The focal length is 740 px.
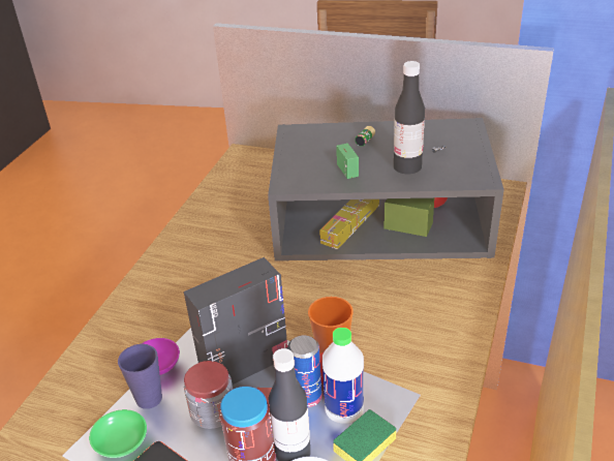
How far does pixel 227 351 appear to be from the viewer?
4.259 ft

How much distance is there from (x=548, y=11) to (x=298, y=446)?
3.765ft

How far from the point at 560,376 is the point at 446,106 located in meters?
0.700

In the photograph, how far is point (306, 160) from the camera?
1631mm

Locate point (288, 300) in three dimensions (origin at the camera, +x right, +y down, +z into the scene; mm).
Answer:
(-38, 145, 1530)

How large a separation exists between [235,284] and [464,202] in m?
0.715

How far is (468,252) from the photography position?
5.254ft

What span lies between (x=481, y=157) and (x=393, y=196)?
0.228 m

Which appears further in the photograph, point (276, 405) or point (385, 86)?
point (385, 86)

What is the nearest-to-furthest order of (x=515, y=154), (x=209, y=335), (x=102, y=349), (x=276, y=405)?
(x=276, y=405) → (x=209, y=335) → (x=102, y=349) → (x=515, y=154)

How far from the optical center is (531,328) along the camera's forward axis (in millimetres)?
2272

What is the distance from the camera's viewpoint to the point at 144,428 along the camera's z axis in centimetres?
125.6

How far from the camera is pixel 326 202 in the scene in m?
1.782

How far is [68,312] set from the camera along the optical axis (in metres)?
2.663

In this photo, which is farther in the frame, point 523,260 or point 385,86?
point 523,260

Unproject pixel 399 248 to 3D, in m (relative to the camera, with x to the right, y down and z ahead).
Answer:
(0.202, 0.040, 1.624)

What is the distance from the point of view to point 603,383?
228.6 cm

